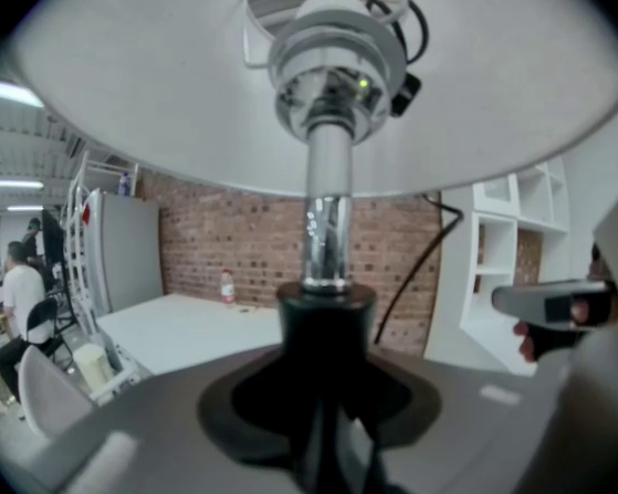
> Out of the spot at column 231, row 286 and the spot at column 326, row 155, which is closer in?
the spot at column 326, row 155
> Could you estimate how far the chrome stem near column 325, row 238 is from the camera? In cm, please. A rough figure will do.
6 centimeters
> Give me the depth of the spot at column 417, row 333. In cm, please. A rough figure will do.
85 centimeters
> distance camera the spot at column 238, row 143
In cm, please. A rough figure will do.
11 centimeters
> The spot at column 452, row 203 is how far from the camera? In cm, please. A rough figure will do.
66 centimeters
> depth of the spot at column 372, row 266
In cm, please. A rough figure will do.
90 centimeters
